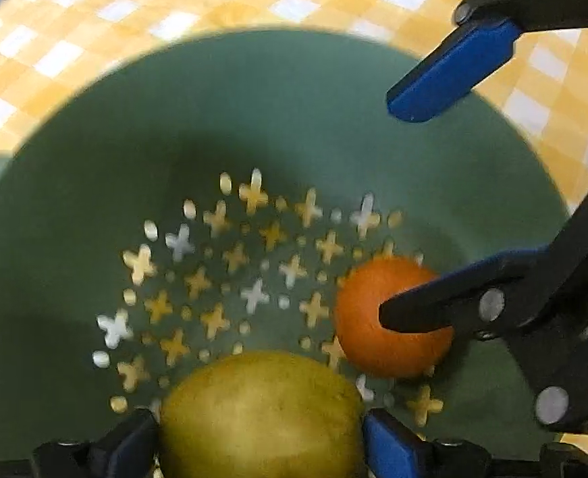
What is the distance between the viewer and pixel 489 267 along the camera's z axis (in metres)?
0.11

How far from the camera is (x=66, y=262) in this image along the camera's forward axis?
17.7cm

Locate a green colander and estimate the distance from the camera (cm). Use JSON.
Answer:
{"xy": [96, 146], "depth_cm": 18.0}

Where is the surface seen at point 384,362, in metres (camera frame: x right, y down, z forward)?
(0.033, 0.043, 0.174)

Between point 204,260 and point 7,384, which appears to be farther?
point 204,260

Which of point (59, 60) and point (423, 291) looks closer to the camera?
point (423, 291)

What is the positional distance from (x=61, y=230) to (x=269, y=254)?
3.65 inches

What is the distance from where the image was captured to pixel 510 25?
12.9 centimetres

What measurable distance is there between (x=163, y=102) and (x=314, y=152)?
0.232 ft

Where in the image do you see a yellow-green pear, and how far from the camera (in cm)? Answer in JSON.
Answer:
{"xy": [260, 443], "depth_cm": 11.8}

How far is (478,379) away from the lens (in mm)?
169

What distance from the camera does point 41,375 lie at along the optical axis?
0.476 ft

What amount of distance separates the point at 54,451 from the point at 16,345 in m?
0.07

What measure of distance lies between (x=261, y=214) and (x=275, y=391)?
12.2 cm

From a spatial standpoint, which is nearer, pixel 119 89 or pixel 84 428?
pixel 84 428

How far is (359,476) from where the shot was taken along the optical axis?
130 millimetres

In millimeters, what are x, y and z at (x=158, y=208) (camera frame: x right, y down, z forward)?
(-61, -14, 221)

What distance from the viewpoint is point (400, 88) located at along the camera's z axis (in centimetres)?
16.6

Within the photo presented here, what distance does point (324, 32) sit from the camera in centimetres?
18.4

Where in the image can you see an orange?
[368,319]
